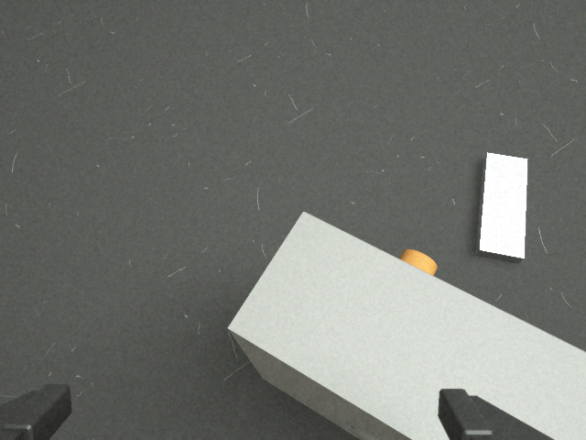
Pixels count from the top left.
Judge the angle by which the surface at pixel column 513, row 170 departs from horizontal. 0 deg.
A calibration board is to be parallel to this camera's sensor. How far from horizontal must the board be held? 27 deg.
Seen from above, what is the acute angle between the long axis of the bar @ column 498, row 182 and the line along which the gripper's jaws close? 77 deg.
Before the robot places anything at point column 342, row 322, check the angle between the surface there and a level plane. 0 deg.
